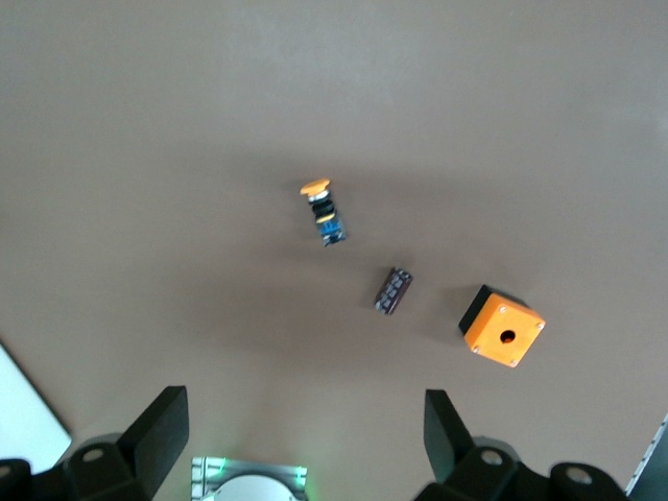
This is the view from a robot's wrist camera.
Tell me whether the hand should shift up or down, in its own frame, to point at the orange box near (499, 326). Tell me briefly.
It's down.
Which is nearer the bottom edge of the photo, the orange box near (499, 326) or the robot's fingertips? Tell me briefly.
The robot's fingertips are nearer the bottom of the photo than the orange box near (499, 326).
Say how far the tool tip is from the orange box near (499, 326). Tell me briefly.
42.9 cm in a straight line.
